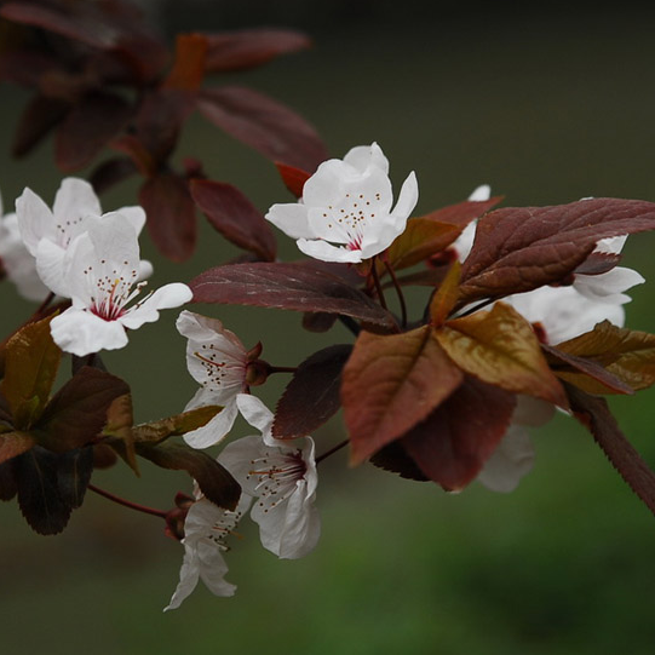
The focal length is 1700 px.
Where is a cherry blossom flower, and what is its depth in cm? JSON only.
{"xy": [276, 482], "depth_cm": 28.8}
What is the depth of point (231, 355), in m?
0.28
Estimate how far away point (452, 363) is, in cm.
25.4
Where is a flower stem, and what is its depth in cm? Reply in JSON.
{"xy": [127, 503], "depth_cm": 28.3}
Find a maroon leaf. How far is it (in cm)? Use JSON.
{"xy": [551, 242], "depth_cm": 26.7}
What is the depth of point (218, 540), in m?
0.29
